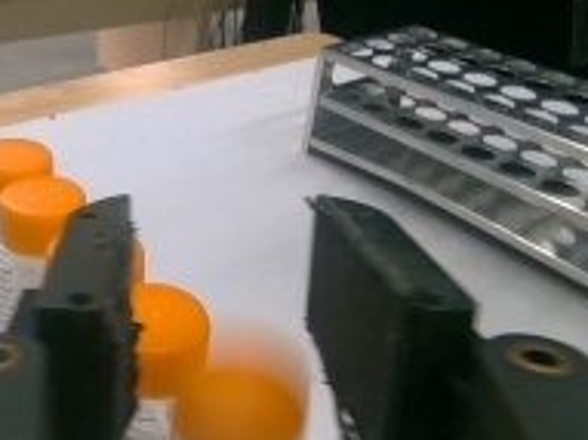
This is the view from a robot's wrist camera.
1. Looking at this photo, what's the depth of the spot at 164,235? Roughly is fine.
36 centimeters
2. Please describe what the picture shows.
The picture shows dark gripper jaws near a row of tubes with orange caps on a white surface, with an empty metal rack behind them.
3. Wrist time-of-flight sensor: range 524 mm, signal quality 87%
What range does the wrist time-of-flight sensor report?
524 mm
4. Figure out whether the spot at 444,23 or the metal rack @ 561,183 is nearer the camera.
the metal rack @ 561,183
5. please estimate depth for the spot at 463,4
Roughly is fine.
133 centimeters
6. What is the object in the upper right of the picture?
A metal tube rack
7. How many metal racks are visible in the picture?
One
